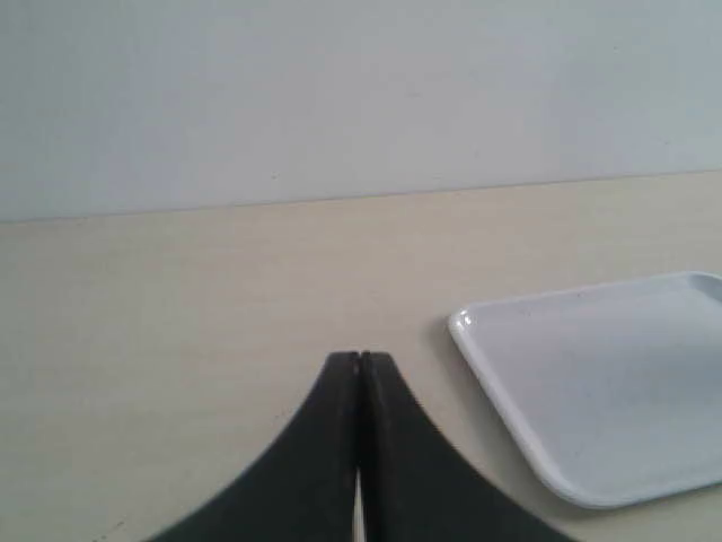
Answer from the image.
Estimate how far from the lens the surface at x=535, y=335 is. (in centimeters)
44.5 centimeters
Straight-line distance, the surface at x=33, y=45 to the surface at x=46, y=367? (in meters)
0.336 meters
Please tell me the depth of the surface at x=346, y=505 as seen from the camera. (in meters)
0.067 meters
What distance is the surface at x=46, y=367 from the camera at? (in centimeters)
43.1 centimeters
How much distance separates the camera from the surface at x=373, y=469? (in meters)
0.085 meters
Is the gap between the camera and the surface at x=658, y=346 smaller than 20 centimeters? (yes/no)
no
